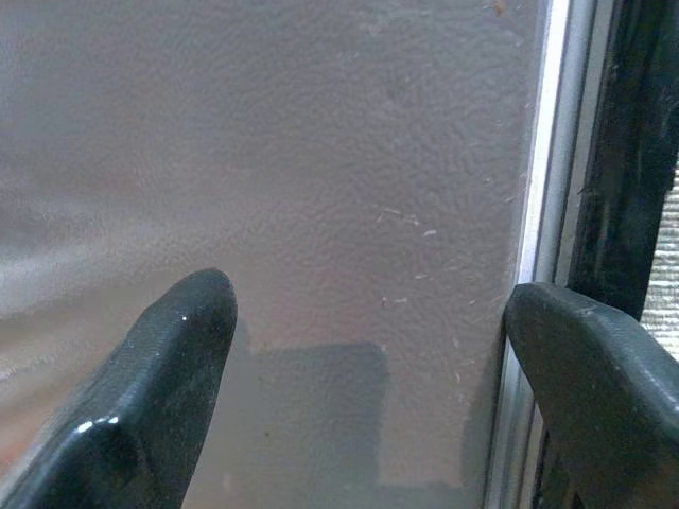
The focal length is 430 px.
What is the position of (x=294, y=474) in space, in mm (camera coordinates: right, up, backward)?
(-17, -73, -143)

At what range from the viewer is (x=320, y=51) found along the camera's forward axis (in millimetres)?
102

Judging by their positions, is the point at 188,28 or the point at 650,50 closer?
the point at 650,50

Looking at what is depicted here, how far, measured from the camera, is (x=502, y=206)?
3.87 inches

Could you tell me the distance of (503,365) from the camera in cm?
10.9

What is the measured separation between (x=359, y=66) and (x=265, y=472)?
0.427 feet

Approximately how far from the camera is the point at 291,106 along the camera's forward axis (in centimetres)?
10.9

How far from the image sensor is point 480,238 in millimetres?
100

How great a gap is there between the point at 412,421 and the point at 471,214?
2.48 inches

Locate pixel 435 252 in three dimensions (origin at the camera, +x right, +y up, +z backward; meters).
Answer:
(0.022, 0.000, -0.105)

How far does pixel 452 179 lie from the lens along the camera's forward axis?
0.10 m

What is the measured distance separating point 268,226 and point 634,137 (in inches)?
3.40

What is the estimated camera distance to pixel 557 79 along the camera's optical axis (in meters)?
0.09

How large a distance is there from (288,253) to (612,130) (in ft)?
0.27

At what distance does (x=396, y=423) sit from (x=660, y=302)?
74 millimetres

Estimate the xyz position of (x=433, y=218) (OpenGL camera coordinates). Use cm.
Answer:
(2.1, 0.8, -10.2)

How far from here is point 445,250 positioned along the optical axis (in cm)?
10.4

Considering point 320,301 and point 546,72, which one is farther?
point 320,301

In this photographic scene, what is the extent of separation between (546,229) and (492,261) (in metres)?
0.01

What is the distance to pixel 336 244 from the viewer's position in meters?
0.11
